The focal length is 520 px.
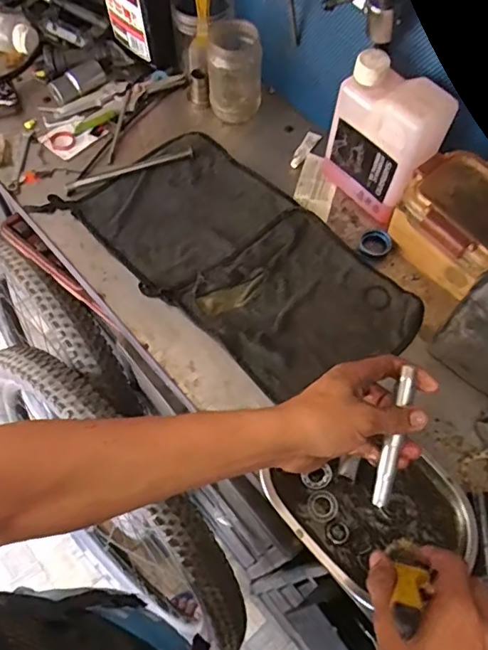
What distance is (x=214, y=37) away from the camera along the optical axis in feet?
2.32

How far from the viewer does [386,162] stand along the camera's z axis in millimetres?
613

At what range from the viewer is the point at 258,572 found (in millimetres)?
1232

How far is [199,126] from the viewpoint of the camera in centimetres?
76.9

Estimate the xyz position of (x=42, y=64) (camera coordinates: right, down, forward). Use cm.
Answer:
(-30.6, -39.6, 79.2)

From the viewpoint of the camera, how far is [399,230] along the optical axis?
0.63 m

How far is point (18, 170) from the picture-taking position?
27.76 inches

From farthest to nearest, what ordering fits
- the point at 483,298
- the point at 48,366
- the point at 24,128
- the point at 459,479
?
the point at 48,366
the point at 24,128
the point at 459,479
the point at 483,298

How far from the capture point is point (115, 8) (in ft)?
2.46

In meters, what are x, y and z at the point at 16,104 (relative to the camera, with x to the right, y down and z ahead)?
(-0.326, -0.315, 0.746)

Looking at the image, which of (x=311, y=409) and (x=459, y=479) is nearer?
(x=311, y=409)

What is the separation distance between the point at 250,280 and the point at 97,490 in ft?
1.13

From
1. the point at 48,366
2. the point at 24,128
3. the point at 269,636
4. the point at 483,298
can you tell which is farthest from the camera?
the point at 269,636

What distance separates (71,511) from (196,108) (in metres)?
0.61

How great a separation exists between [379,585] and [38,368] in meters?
0.59

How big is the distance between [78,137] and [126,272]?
0.24m

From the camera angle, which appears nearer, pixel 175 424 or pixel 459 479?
pixel 175 424

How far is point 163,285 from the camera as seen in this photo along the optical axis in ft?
2.10

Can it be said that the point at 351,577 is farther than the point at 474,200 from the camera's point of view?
No

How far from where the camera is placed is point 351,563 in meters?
0.50

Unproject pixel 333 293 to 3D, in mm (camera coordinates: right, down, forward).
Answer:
(110, -39, 641)

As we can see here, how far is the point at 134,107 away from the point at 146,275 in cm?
28.9

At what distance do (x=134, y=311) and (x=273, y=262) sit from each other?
182mm
